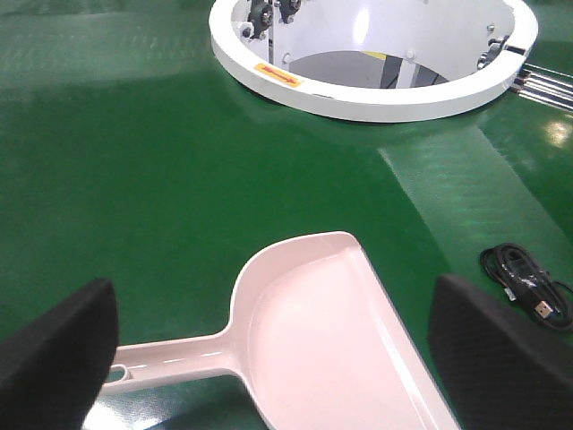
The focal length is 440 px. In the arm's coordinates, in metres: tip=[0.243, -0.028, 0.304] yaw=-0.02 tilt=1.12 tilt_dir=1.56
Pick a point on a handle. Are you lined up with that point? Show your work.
Handle: at (172, 362)
Spot straight below the gripper: below the image
Error right in the image: about -0.074 m
Error up in the image: about 0.073 m
Image right, in the arm's axes = (cos(yaw), sin(yaw)) = (cos(-0.02), sin(-0.02)) = (1.000, -0.020)
Image up, in the arm's axes = (-sin(yaw), cos(yaw)) = (0.020, 1.000)
Move = error right * image right + error up * image up = -0.074 * (1.000, -0.020) + 0.073 * (0.020, 1.000) = (-0.073, 0.074) m
Goal = tip + move = (0.243, -0.028) + (-0.073, 0.074) = (0.170, 0.046) m
Length of the move = sqrt((-0.073)^2 + 0.074^2) = 0.104 m
Lined up (within 0.02 m)? 0.104 >= 0.02, so no
